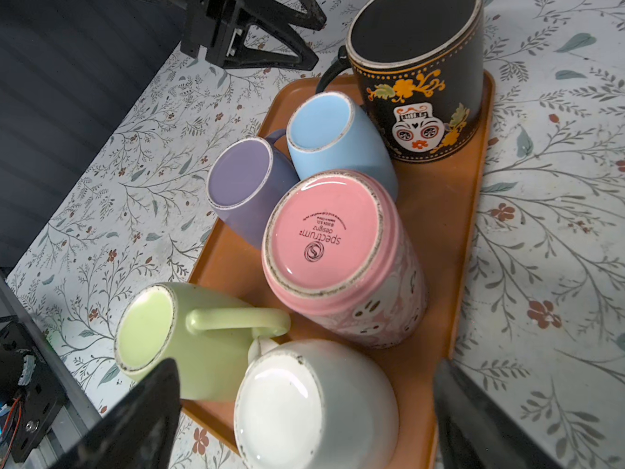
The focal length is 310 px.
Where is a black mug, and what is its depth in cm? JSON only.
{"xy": [414, 47], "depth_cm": 22.8}
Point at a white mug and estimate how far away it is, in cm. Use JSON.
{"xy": [315, 418], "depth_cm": 14.9}
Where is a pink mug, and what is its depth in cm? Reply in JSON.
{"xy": [343, 270], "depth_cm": 16.5}
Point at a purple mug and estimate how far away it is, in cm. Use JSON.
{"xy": [253, 175], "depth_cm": 27.6}
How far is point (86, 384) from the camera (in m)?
0.360
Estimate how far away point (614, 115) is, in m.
0.254
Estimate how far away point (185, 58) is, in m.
0.666
